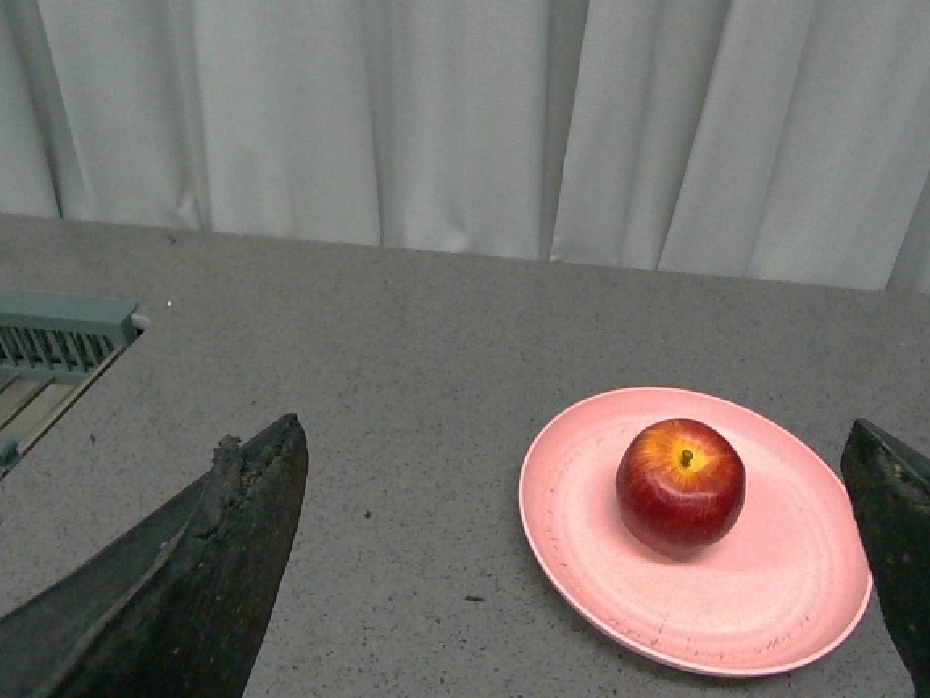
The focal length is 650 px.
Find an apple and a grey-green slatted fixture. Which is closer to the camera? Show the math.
Apple: at (680, 482), depth ≈ 37.8 cm
Grey-green slatted fixture: at (52, 336), depth ≈ 60.6 cm
Comparison: 37.8 < 60.6
Closer to the camera: apple
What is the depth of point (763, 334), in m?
0.646
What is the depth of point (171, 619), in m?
0.066
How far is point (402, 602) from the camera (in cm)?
37.7
